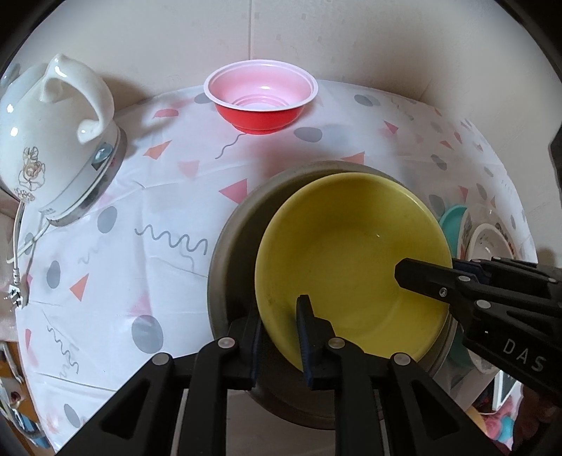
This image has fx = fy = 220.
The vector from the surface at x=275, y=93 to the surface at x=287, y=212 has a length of 209 millimeters.
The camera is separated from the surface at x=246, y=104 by 222 millimeters.
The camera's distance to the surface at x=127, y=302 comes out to 142 millimeters.
